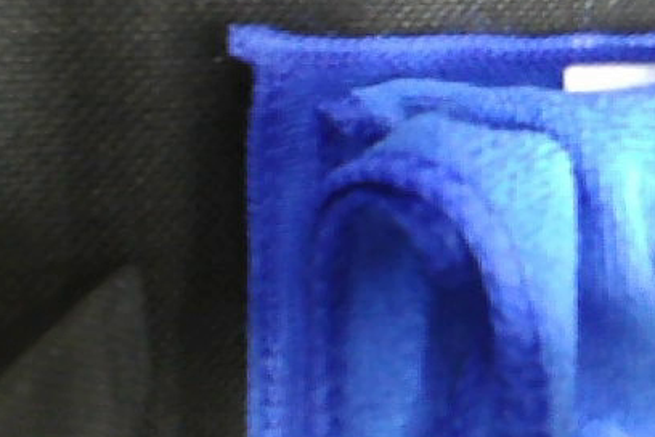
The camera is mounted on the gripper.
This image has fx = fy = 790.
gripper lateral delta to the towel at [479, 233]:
Right by 0.8 centimeters
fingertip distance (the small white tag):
5.0 centimeters
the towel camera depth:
9.6 centimeters
